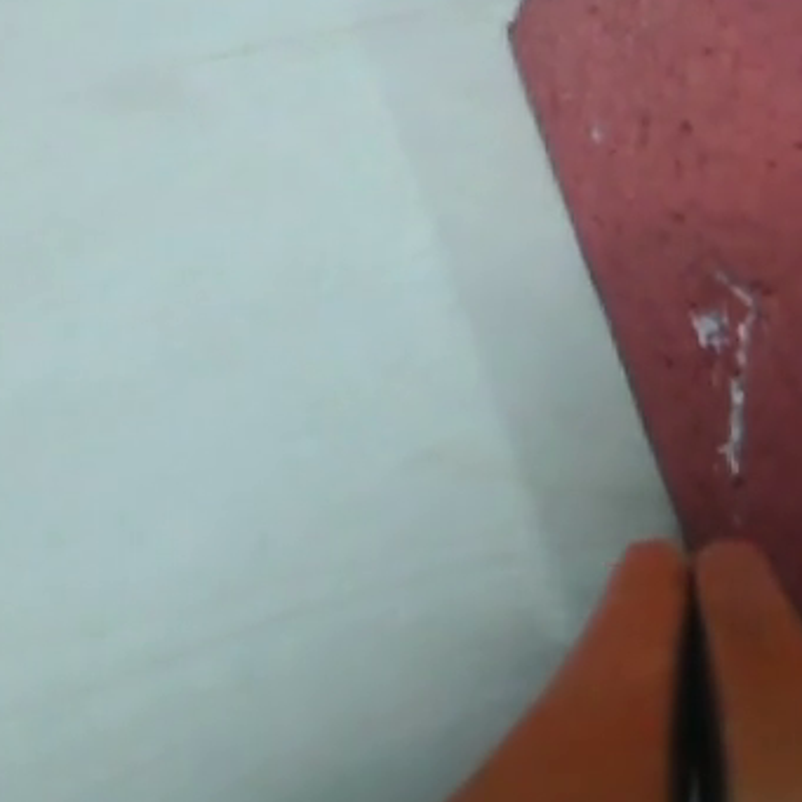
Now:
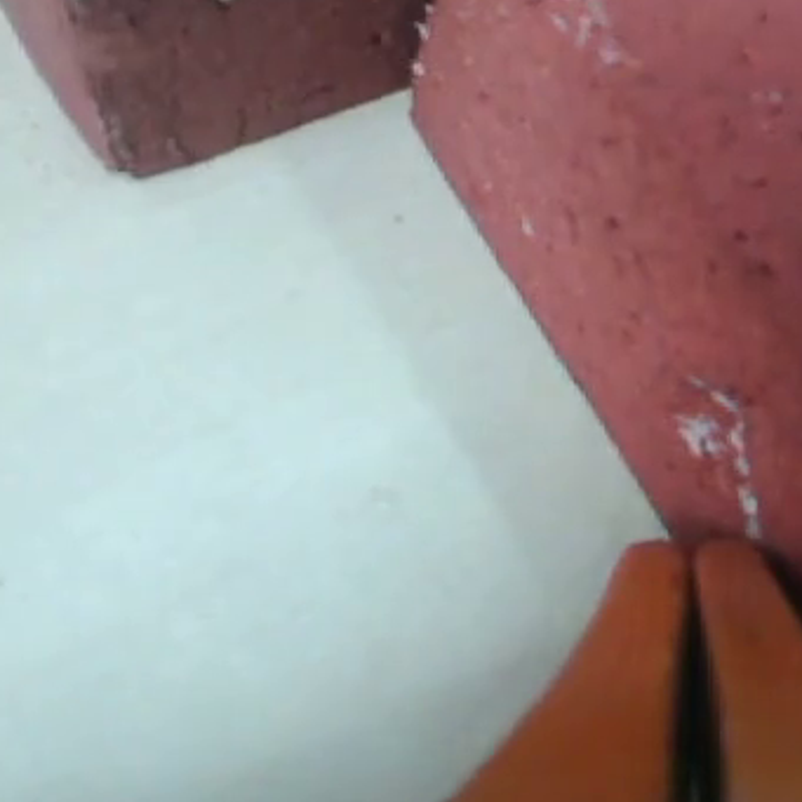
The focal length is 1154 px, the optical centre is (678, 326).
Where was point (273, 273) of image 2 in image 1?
hidden
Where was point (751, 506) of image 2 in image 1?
moved
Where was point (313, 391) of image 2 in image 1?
out of view
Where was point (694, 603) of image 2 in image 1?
on the gripper
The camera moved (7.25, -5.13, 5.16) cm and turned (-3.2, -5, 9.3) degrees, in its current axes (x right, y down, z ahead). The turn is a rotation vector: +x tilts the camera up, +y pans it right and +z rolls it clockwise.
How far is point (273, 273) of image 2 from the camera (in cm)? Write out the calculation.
Match in image 1: hidden, so can't triangulate
Depth by eye ≈ 13.5 cm
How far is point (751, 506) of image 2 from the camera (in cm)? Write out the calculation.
Match in image 1: it moved, so can't triangulate
Depth by eye ≈ 11.5 cm
